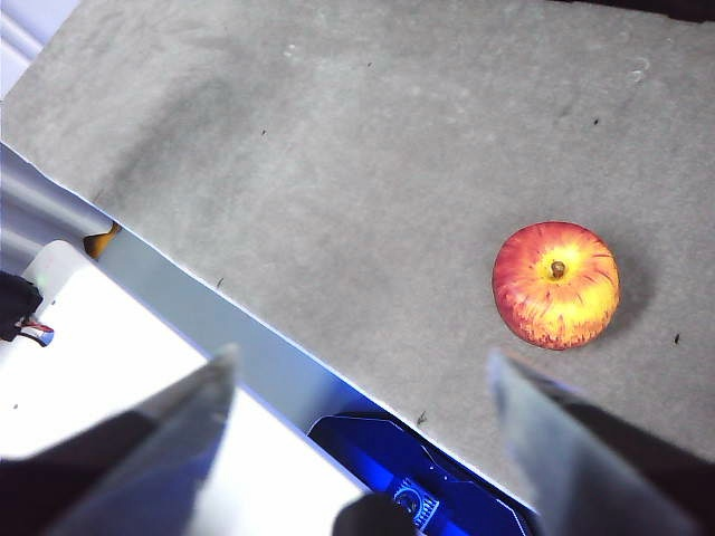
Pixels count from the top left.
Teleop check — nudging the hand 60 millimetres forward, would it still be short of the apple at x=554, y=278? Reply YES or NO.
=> YES
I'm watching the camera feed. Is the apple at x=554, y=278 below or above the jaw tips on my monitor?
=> above
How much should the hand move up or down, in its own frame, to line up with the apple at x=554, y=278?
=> 35 millimetres down
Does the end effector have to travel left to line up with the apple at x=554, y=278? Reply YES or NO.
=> NO
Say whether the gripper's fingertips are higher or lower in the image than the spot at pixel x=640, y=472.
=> higher
